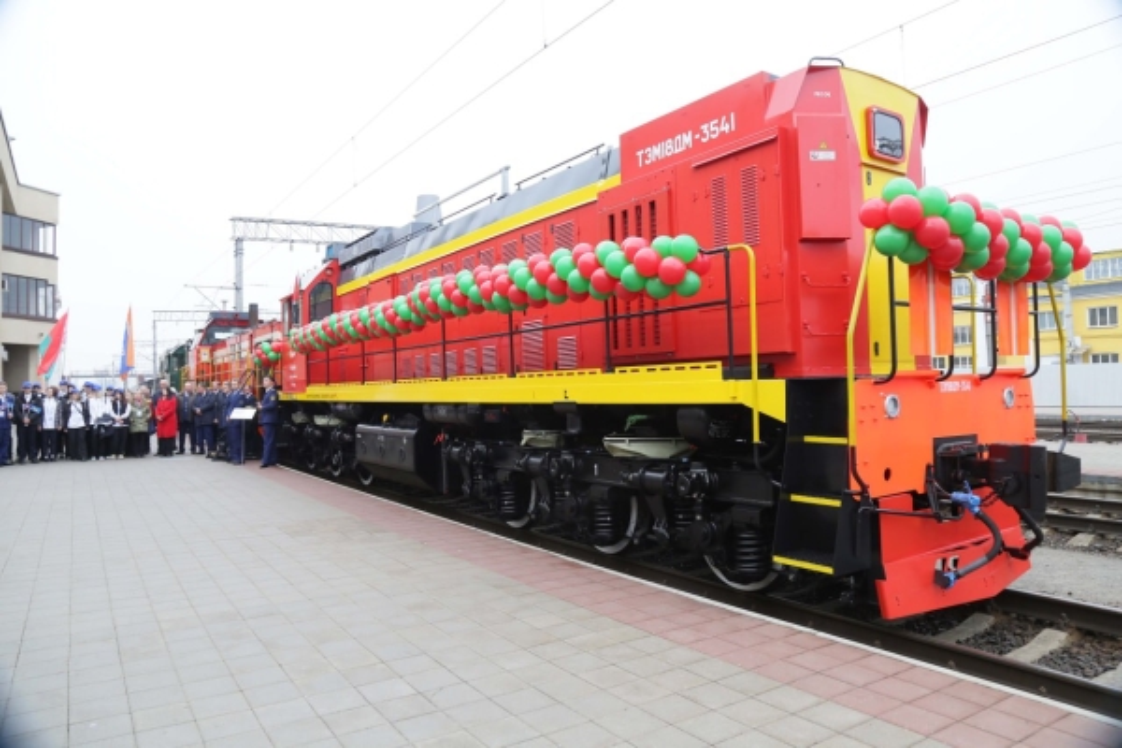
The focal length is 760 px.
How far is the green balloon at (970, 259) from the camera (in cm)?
483.2
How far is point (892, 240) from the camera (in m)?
4.490
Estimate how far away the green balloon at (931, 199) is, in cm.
449.2
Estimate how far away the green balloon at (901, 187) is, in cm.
450.8
